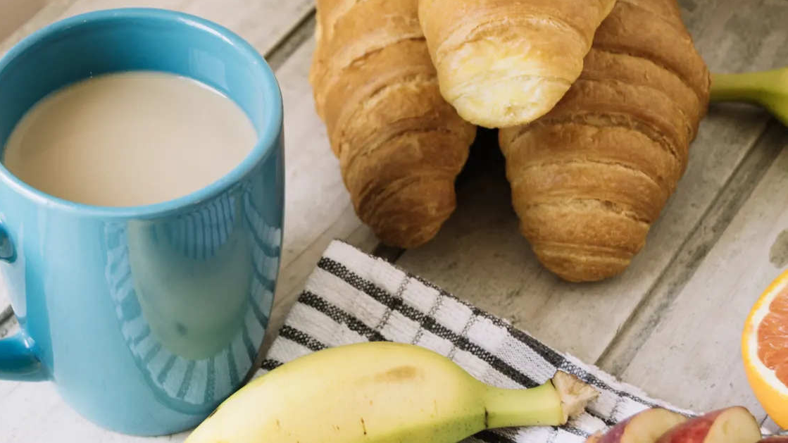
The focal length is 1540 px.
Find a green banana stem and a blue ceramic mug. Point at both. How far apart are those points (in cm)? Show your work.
Green banana stem: pixel (524, 408), depth ≈ 45.5 cm
Blue ceramic mug: pixel (113, 264), depth ≈ 40.9 cm
Difference in the image plane ≈ 12.4 cm
Depth difference = 45.5 − 40.9 = 4.6 cm
Distance = √(difference in the image plane² + depth difference²) = √(12.4² + 4.6²) = 13.2 cm
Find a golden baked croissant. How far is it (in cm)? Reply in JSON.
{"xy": [383, 75], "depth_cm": 51.5}
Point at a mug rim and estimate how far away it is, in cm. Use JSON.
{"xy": [154, 206], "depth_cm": 40.0}
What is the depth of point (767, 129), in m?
0.574
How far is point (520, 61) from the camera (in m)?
0.470
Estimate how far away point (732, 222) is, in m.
0.540
